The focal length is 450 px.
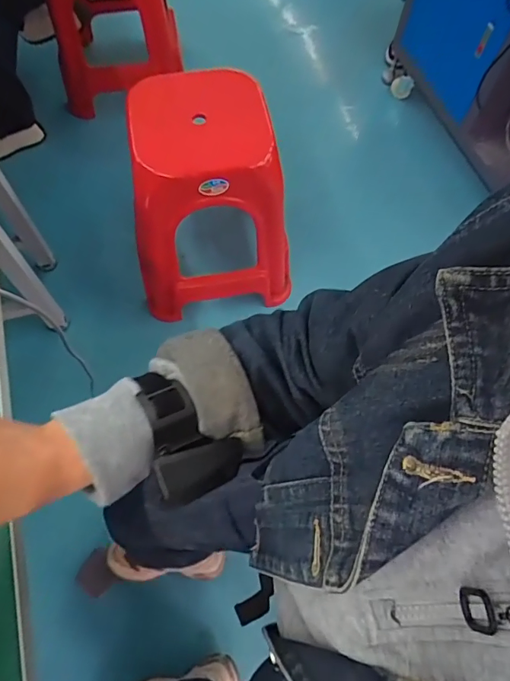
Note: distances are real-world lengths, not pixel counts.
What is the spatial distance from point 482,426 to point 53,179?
139.5 centimetres

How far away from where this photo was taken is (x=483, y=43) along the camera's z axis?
46.04 inches

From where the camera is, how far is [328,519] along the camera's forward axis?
0.250 meters

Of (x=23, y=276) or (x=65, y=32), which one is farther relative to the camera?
(x=65, y=32)

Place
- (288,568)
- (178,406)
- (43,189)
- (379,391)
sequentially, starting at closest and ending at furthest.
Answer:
(379,391), (288,568), (178,406), (43,189)

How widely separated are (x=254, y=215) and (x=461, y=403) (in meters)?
0.891

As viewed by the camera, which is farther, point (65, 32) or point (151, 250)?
point (65, 32)

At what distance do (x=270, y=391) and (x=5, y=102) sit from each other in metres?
1.577

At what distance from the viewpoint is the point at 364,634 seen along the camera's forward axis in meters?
0.236

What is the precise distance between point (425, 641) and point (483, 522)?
0.072m

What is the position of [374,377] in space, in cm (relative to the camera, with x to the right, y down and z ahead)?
(6.2, 1.9, 23.6)

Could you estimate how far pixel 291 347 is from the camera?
334 mm

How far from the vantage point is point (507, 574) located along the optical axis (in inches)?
7.22

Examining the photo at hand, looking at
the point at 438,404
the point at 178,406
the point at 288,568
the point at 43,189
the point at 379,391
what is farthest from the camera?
the point at 43,189

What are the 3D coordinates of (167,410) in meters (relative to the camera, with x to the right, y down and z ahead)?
(-0.062, 0.050, 0.321)

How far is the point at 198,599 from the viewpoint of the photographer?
98.5 cm

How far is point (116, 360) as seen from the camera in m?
1.466

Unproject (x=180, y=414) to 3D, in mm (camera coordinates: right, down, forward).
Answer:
(-53, 53, 326)

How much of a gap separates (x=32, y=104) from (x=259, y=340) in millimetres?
1537

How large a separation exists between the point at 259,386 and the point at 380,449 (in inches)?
5.25

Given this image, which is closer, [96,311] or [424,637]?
[424,637]

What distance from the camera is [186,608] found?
0.979 metres

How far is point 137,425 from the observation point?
31.6 centimetres
